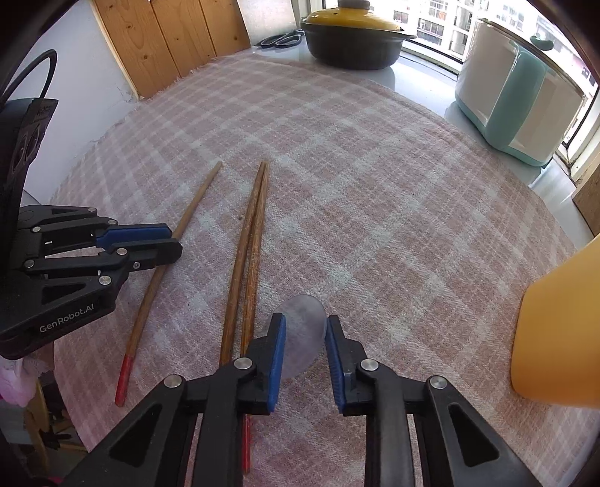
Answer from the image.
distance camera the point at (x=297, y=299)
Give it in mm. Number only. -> 134
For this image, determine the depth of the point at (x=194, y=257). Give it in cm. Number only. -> 15.1
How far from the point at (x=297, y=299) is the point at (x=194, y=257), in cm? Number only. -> 8.0
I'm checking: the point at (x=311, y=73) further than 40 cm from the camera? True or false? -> False.
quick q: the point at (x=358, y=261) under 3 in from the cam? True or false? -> False.
